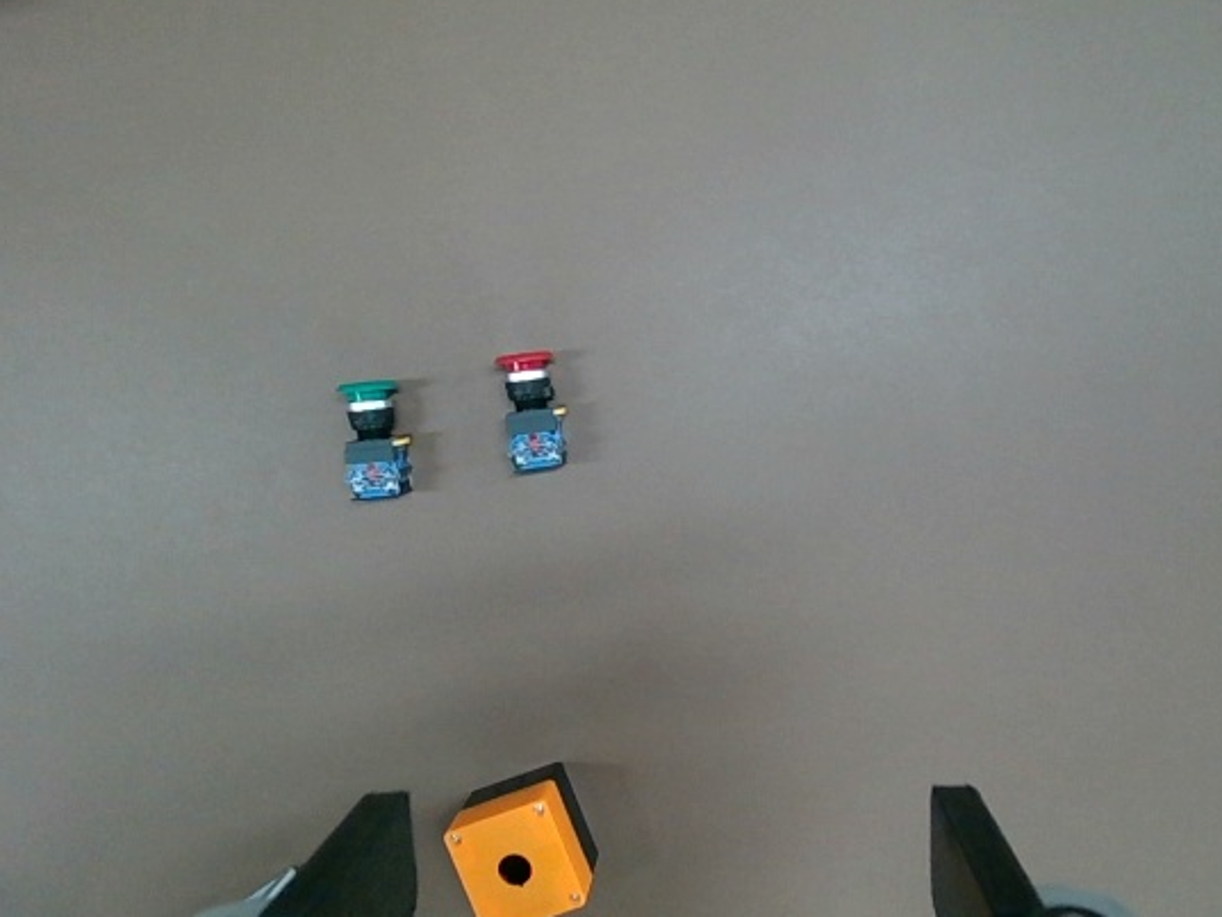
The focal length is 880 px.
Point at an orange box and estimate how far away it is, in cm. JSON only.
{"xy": [522, 845], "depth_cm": 57.2}
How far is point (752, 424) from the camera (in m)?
0.61
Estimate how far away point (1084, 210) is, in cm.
59.7
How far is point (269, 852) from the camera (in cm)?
63.5
